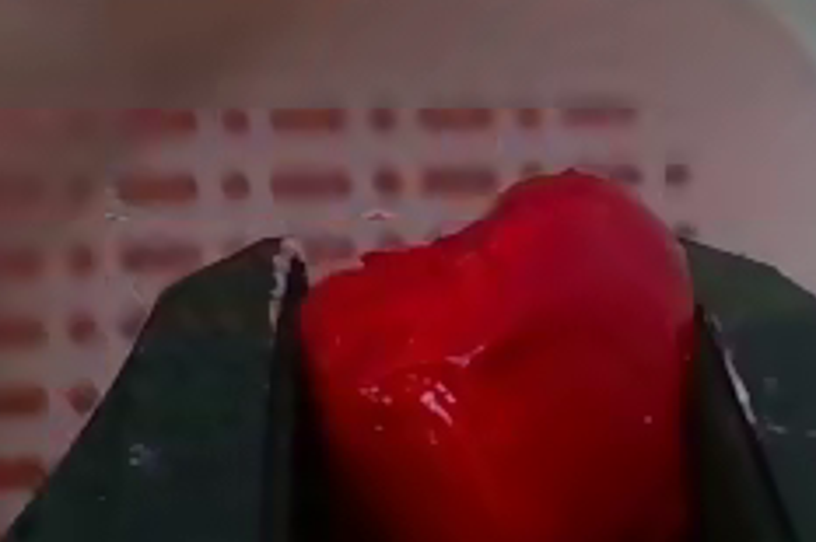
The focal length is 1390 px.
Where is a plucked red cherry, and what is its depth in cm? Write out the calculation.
Position in the image: (495, 372)
Edge pixels: (316, 451), (681, 451)
Apparent size = 681 - 316 = 365 px
Real size ~ 1.9 cm
Distance from the camera = focal length * real size / apparent size = 1390 * 1.9 / 365 = 7.2 cm
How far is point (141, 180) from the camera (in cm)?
15.5
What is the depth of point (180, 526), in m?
0.063
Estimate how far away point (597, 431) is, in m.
0.071
